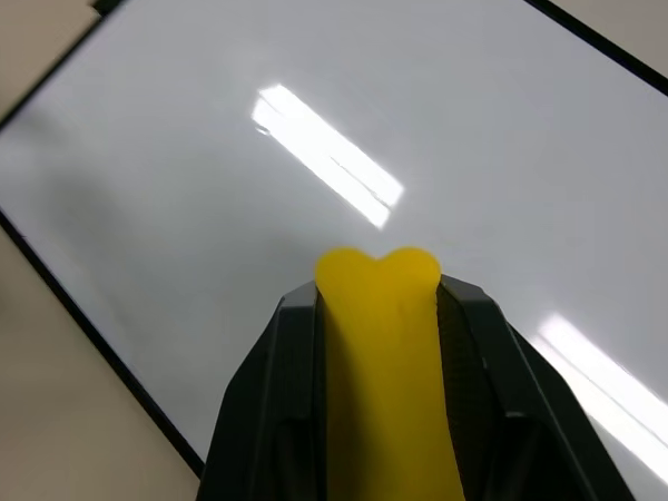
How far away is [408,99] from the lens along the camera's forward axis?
0.154m

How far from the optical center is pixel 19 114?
173 millimetres

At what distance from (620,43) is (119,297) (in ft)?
0.645

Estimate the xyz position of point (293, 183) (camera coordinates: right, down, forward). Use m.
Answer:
(-0.014, -0.024, 0.154)

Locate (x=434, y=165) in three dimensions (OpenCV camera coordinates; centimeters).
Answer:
(3.4, -2.9, 14.9)

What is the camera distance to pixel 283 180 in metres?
0.155

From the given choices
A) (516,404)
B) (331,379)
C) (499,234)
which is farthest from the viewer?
(499,234)

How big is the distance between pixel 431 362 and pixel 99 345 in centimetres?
12.5

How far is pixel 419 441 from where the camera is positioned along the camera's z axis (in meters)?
0.080

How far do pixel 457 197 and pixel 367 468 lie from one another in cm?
9.4

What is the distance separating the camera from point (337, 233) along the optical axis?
15.0cm

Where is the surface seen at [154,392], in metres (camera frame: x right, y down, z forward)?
(-0.061, 0.049, 0.149)

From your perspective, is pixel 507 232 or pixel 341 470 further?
pixel 507 232

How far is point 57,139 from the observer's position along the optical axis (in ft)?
0.554

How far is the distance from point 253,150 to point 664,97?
0.140m

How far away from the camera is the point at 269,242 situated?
0.152 m

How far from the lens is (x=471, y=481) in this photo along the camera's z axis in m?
0.070

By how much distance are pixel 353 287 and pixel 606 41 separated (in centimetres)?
13.4

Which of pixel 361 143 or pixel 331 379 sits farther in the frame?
pixel 361 143

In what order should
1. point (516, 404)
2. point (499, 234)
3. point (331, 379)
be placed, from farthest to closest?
point (499, 234)
point (331, 379)
point (516, 404)

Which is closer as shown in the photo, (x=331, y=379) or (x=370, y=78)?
(x=331, y=379)

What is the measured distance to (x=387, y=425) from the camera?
0.269 ft

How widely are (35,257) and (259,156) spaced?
94mm
